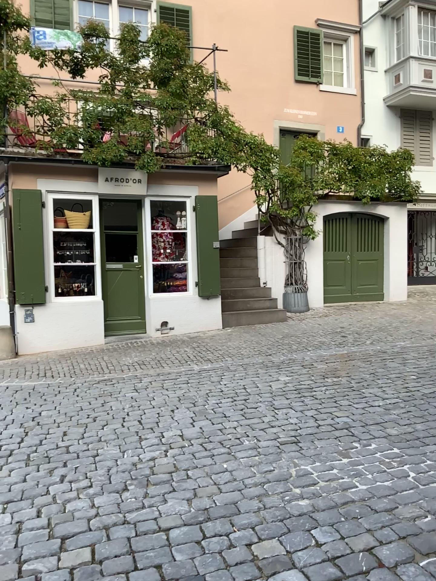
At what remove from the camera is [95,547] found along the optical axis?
2320 millimetres

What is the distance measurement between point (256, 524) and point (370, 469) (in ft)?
3.02

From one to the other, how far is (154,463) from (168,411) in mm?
1066

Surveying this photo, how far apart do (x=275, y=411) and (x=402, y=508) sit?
66.3 inches

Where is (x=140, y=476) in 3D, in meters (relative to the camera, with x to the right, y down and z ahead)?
(-0.49, 1.17, 3.00)

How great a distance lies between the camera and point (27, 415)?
425cm

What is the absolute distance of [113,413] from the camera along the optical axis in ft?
13.9

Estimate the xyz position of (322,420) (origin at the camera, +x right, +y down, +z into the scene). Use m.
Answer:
(0.83, 1.06, 3.88)

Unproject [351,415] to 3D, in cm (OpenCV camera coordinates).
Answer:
(109, 104, 396)

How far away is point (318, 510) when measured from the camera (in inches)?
100

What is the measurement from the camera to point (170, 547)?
7.51ft

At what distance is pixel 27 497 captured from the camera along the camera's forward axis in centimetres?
281

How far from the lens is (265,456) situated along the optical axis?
3227 mm

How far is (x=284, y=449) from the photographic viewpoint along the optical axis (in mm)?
3326

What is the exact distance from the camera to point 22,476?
308 cm
